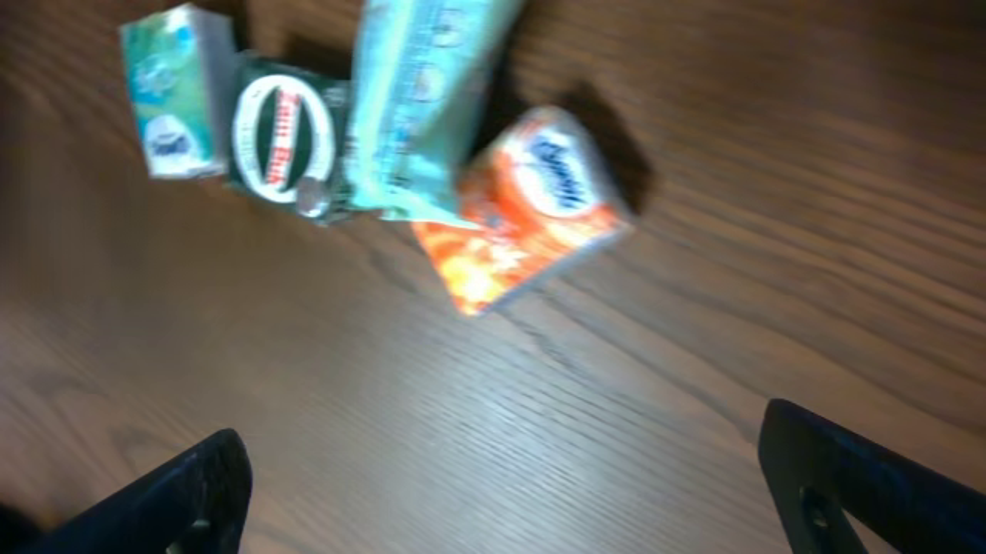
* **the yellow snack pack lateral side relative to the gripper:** Right
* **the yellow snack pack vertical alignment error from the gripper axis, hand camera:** Up: 0.023 meters
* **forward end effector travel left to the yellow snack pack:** 0.098 meters
